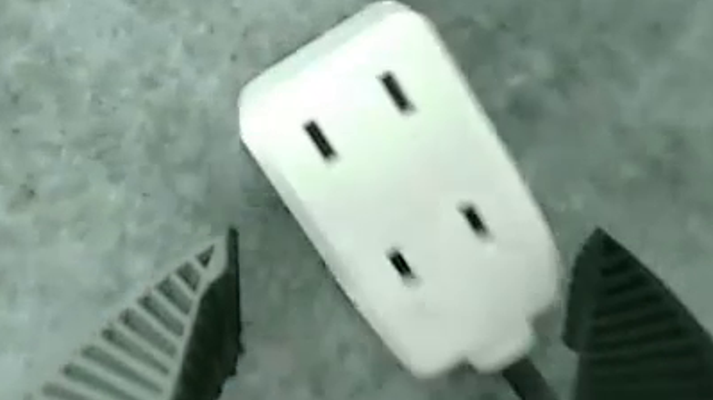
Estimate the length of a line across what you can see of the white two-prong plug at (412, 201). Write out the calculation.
Actual size ≈ 2.9 cm
Edges: (324, 257), (503, 145)
Size in the image = √((503 − 324)² + (257 − 145)²) = 211 px
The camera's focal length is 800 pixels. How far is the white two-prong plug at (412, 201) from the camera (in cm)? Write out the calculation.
Depth = focal length × actual size ÷ size in the image = 800 × 2.9 ÷ 211 = 11.0 cm
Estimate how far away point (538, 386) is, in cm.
14.5
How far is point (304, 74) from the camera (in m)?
0.107
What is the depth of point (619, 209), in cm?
14.2
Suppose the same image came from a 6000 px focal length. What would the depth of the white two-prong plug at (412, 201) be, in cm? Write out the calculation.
Depth = focal length × actual size ÷ size in the image = 6000 × 2.9 ÷ 211 = 82.5 cm
